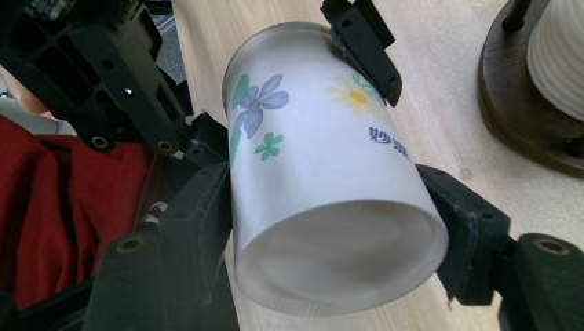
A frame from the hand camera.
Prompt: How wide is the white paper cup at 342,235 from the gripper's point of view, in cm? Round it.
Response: 4

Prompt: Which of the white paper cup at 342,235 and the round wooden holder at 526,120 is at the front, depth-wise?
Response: white paper cup

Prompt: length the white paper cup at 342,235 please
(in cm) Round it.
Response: 9

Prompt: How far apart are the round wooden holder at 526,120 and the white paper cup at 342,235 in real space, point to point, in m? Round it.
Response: 0.12

